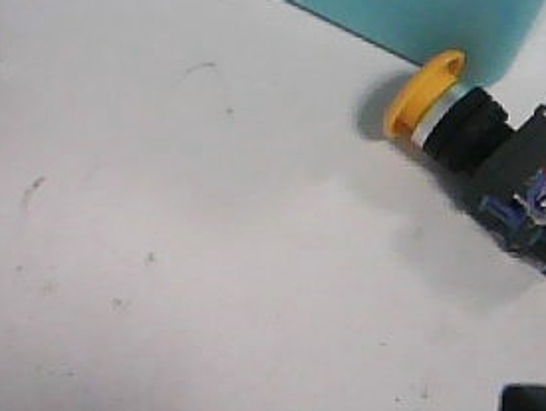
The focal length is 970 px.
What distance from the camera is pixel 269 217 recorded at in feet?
1.153

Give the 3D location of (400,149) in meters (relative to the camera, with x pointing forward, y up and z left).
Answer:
(0.364, 0.021, -0.047)

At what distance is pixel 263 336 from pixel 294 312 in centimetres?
1.4

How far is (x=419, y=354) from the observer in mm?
328

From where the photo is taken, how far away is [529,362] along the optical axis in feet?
1.076

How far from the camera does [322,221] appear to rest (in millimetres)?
351

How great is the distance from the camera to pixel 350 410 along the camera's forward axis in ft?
1.047

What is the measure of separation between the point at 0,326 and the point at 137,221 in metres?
0.060

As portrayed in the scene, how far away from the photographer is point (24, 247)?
34.4cm

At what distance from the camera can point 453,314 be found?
1.098ft

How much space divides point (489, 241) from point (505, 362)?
44 millimetres

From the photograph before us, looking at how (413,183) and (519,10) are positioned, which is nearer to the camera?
(519,10)

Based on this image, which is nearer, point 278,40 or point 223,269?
point 223,269

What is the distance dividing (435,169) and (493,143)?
0.028 metres

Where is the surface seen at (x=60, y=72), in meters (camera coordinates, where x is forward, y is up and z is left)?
(0.379, 0.052, 0.084)

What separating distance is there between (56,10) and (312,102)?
112 mm

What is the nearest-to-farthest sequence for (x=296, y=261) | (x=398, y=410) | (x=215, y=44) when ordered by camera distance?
(x=398, y=410)
(x=296, y=261)
(x=215, y=44)

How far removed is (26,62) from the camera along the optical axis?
38.1cm

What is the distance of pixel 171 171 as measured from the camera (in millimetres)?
360

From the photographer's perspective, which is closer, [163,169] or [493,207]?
[493,207]

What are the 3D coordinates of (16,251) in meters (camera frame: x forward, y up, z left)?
(0.343, -0.016, 0.091)

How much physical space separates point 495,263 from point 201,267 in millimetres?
102

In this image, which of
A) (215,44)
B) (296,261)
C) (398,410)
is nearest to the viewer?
(398,410)
